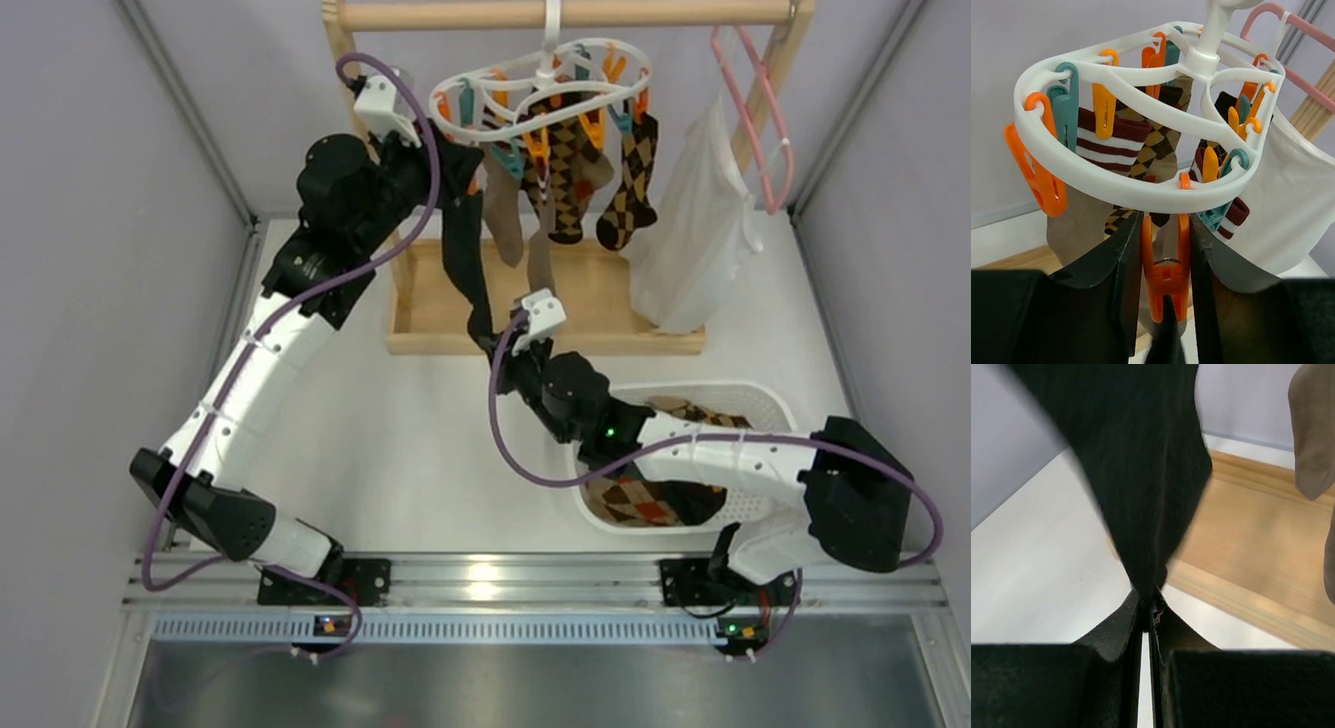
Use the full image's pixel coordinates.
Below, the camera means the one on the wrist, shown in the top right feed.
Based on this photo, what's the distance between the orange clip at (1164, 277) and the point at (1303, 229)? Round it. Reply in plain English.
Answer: Best guess: 0.40 metres.
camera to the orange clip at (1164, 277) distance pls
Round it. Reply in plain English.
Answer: Approximately 0.13 metres.
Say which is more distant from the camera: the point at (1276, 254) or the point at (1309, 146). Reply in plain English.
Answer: That would be the point at (1276, 254).
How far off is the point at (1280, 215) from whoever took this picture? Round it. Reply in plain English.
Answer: That's 0.49 metres.
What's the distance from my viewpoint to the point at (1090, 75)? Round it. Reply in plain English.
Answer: Somewhere near 0.18 metres.
